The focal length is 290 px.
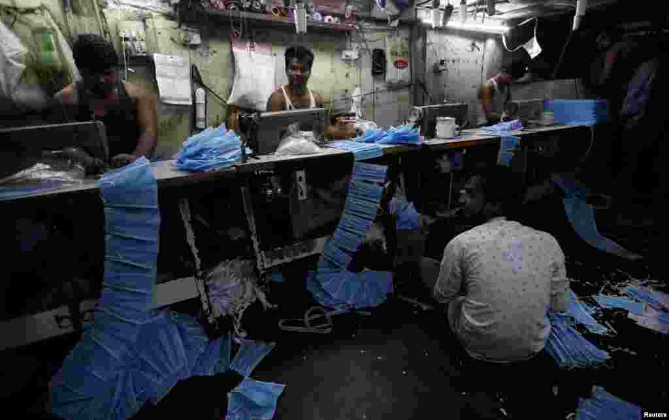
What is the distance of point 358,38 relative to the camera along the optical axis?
16.8ft

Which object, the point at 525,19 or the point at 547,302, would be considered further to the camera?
the point at 525,19

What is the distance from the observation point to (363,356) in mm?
2107

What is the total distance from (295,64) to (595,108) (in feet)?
14.6

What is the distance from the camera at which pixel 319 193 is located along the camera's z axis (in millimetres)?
2678

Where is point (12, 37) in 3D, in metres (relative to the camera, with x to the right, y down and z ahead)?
(-3.09, -1.66, 2.75)

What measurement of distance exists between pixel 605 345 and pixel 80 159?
3.83m

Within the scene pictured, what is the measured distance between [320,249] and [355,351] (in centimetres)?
88

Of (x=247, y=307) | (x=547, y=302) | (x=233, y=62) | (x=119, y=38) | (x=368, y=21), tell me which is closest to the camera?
(x=547, y=302)

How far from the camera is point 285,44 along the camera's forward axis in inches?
178

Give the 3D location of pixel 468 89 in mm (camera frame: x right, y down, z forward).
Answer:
(2752, -2478, 5883)

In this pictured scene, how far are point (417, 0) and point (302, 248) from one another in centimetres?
524

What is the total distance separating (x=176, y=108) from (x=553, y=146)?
213 inches

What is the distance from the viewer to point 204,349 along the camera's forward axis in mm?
2137

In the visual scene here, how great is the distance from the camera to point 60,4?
319 cm

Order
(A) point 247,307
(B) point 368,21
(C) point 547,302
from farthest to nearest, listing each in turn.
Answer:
(B) point 368,21
(A) point 247,307
(C) point 547,302

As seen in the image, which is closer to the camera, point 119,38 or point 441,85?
point 119,38

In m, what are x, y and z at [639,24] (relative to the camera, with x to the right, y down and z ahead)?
(4.64, -2.82, 4.36)

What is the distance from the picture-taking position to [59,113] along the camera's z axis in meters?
2.81

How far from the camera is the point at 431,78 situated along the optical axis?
5.83m

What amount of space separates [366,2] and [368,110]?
180 cm

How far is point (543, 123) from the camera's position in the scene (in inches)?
151

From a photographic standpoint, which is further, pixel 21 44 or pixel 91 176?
pixel 21 44
